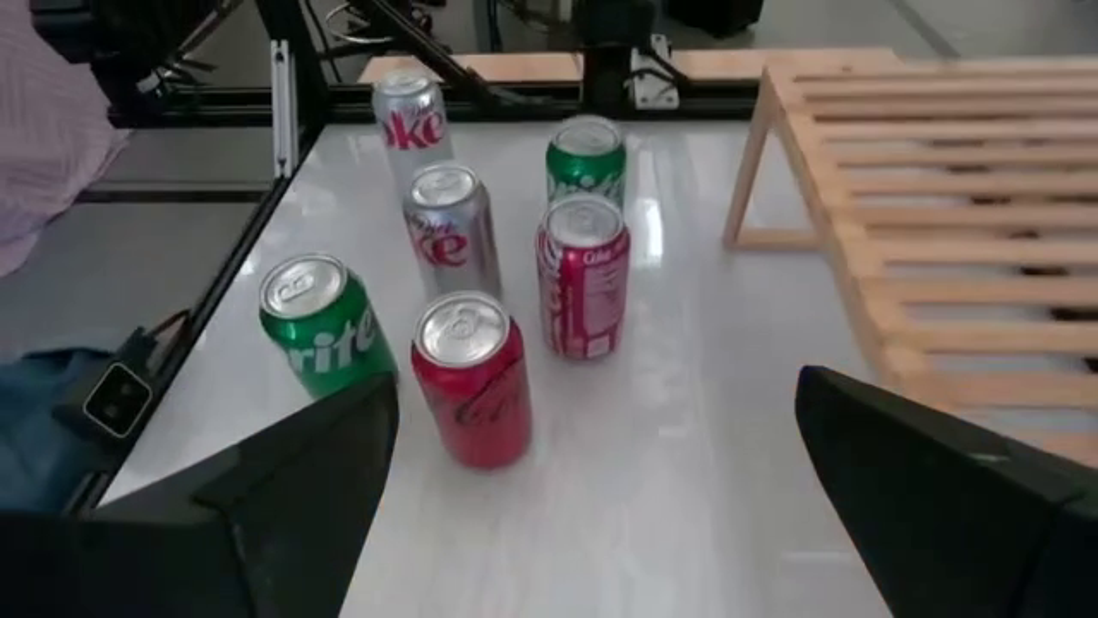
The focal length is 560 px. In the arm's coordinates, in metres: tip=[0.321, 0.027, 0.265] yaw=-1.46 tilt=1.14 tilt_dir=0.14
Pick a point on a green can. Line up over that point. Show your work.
Green can: at (318, 320)
Going straight down, the gripper lands: below the image
Gap right in the image: about -0.157 m
Gap up in the image: about 0.163 m
Image right, in the arm's axes = (cos(yaw), sin(yaw)) = (cos(-1.46), sin(-1.46)) = (0.111, -0.994)
Image up, in the arm's axes = (-sin(yaw), cos(yaw)) = (0.994, 0.111)
Move = gap right * image right + gap up * image up = -0.157 * (0.111, -0.994) + 0.163 * (0.994, 0.111) = (0.145, 0.174) m
Target = tip + move = (0.321, 0.027) + (0.145, 0.174) = (0.466, 0.201) m
Length of the move = sqrt(0.145^2 + 0.174^2) = 0.226 m
Lined up before the move (within 0.02 m)? 0.226 >= 0.02, so no
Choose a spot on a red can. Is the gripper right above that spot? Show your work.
Red can: at (467, 344)
Going straight down, the gripper lands: below the image
Gap right in the image: about -0.062 m
Gap up in the image: about 0.139 m
Image right, in the arm's axes = (cos(yaw), sin(yaw)) = (cos(-1.46), sin(-1.46)) = (0.111, -0.994)
Image up, in the arm's axes = (-sin(yaw), cos(yaw)) = (0.994, 0.111)
Move = gap right * image right + gap up * image up = -0.062 * (0.111, -0.994) + 0.139 * (0.994, 0.111) = (0.131, 0.077) m
Target = tip + move = (0.321, 0.027) + (0.131, 0.077) = (0.452, 0.104) m
Length of the move = sqrt(0.131^2 + 0.077^2) = 0.152 m
Lined up (within 0.02 m)? 0.152 >= 0.02, so no
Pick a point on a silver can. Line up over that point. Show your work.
Silver can: at (448, 205)
Going straight down, the gripper lands: below the image
Gap right in the image: about -0.088 m
Gap up in the image: about 0.263 m
Image right, in the arm's axes = (cos(yaw), sin(yaw)) = (cos(-1.46), sin(-1.46)) = (0.111, -0.994)
Image up, in the arm's axes = (-sin(yaw), cos(yaw)) = (0.994, 0.111)
Move = gap right * image right + gap up * image up = -0.088 * (0.111, -0.994) + 0.263 * (0.994, 0.111) = (0.252, 0.117) m
Target = tip + move = (0.321, 0.027) + (0.252, 0.117) = (0.573, 0.144) m
Length of the move = sqrt(0.252^2 + 0.117^2) = 0.278 m
Lined up before the move (within 0.02 m)? 0.278 >= 0.02, so no
